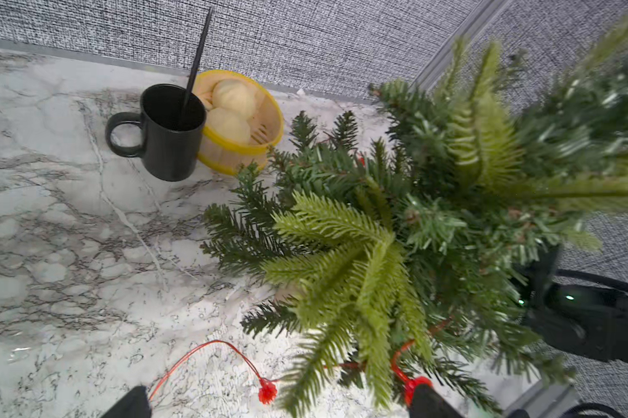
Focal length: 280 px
1. Quick question: the thin black stick seen at x=199, y=52 or the black mug seen at x=171, y=140, which is closer to the gripper's fingertips?
black mug
2. Is the yellow steamer basket seen at x=221, y=154 situated to the left of the gripper? (Y/N)
Y
3. Considering only the image's vertical axis, to reach the thin black stick seen at x=199, y=52, which way does the yellow steamer basket seen at x=221, y=154 need to move?
up
